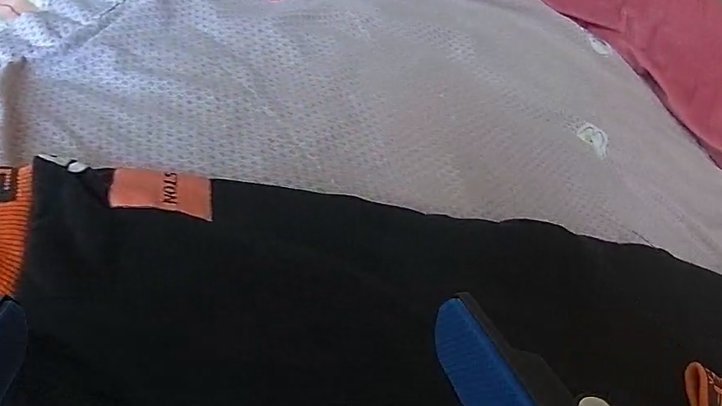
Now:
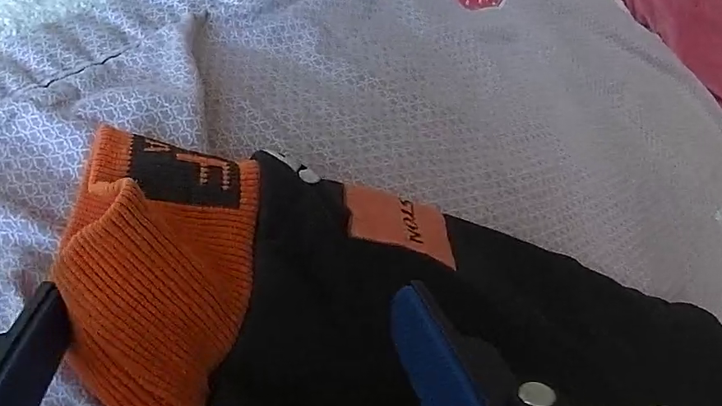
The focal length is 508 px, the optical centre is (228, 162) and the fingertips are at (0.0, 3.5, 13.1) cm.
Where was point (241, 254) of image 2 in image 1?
[16, 233]
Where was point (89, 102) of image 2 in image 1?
out of view
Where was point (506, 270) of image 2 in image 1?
[272, 216]
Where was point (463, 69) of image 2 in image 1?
[257, 55]
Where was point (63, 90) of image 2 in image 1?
out of view
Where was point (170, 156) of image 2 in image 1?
out of view
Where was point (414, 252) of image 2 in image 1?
[167, 211]
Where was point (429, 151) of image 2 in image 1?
[210, 131]
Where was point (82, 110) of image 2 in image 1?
out of view
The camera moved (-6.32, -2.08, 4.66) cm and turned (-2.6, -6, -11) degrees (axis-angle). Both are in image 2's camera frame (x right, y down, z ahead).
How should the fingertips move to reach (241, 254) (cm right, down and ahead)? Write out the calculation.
Match in image 1: (16, 233)
Lens distortion: too large to triangulate
Depth by eye ≈ 13.2 cm
Right of the camera = (x − centre x) × depth / focal length = (241 − 228) × 13.2 / 508 = 0.3 cm
Down from the camera = (y − centre y) × depth / focal length = (254 − 162) × 13.2 / 508 = 2.4 cm
From the fingertips = (right, down, depth) − fingertips = (0.3, 2.4, 13.2) − (0.0, 3.5, 13.1) = (0.3, -1.1, 0.1) cm
Between the fingers? yes
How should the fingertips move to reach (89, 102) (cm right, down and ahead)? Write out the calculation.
Match in image 1: out of view, so can't triangulate
Depth by eye ≈ 17.1 cm
Right of the camera = (x − centre x) × depth / focal length = (89 − 228) × 17.1 / 508 = -4.7 cm
Down from the camera = (y − centre y) × depth / focal length = (102 − 162) × 17.1 / 508 = -2.0 cm
From the fingertips = (right, down, depth) − fingertips = (-4.7, -2.0, 17.1) − (0.0, 3.5, 13.1) = (-4.7, -5.5, 4.0) cm
Between the fingers? no
